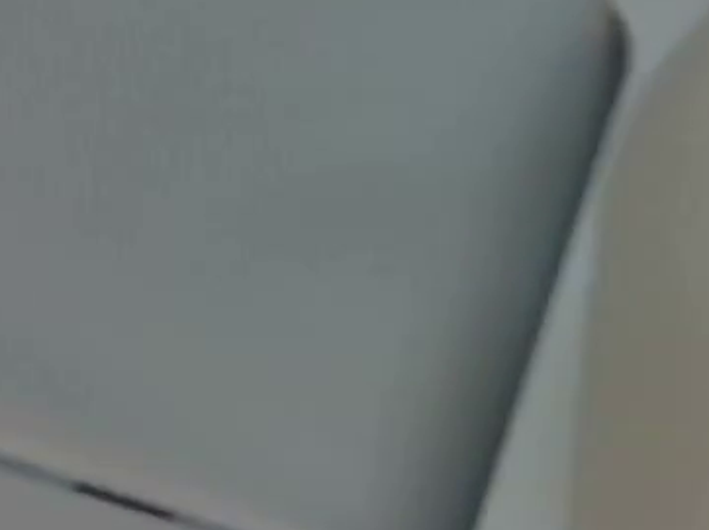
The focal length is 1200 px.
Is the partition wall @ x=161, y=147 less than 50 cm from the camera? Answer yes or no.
Yes.
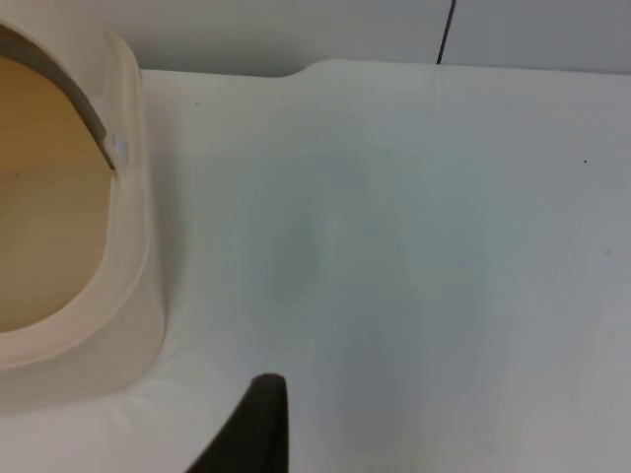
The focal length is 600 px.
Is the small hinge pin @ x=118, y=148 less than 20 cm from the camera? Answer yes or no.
No.
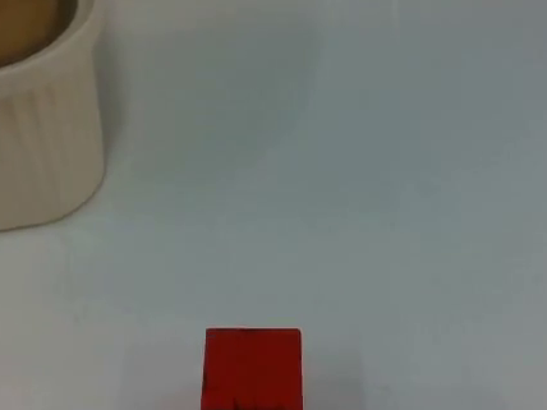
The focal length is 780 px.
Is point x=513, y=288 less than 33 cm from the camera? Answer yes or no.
No.
